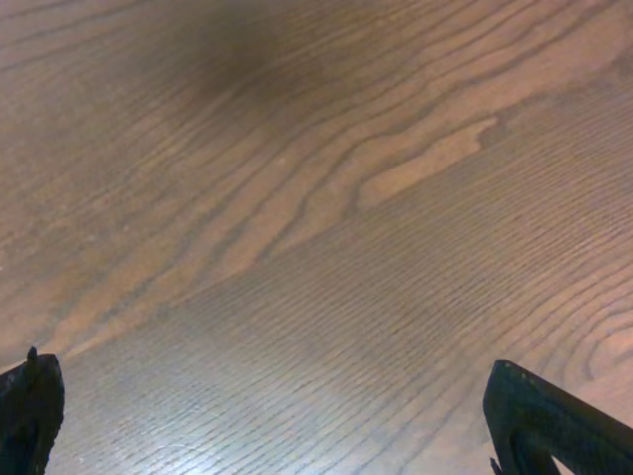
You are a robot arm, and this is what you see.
What distance separates point x=528, y=352 from point x=111, y=63, in inches? Reply in plain English.
About 14.1 inches apart.

Is it the case that point x=528, y=352 is closer to the camera than point x=96, y=211? True or false?
False.

So how far away from us is point x=319, y=399 in this picture, in inches? Reply in plain English.
11.5 inches.

distance from camera to point x=394, y=228, in inches? Reply in plain English.
That's 12.2 inches.

Report the depth value at point x=111, y=63. Measure in inches. Reply in plain English.
11.2 inches from the camera.

Give me the depth of point x=96, y=46. Measure in inches. Reply in plain English.
11.2 inches from the camera.

Can you measure point x=96, y=46 to point x=551, y=148, in inches? Reply in plain English.
Close to 13.3 inches.

How much distance separates the camera from point x=551, y=148, in inches? Reply in plain English.
Roughly 13.2 inches from the viewpoint.

